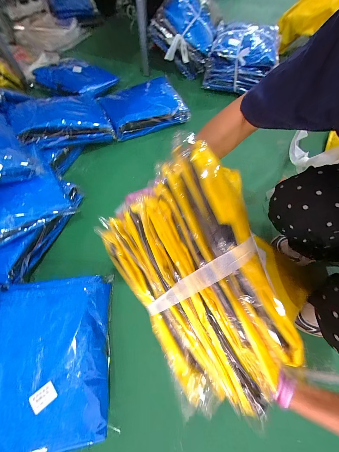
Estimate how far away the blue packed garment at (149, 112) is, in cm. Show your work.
Edge pixels: (110, 122), (180, 96)
True size ≈ 31.1 cm
Size in the image = √((180 − 110)² + (122 − 96)²) = 75 px
Focal length ≈ 180 px
Distance from the camera = focal length × true size / size in the image = 180 × 31.1 / 75 = 74.6 cm
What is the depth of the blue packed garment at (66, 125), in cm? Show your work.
Edge pixels: (10, 125), (107, 117)
True size ≈ 35.3 cm
Size in the image = √((107 − 10)² + (125 − 117)²) = 97 px
Distance from the camera = focal length × true size / size in the image = 180 × 35.3 / 97 = 65.5 cm
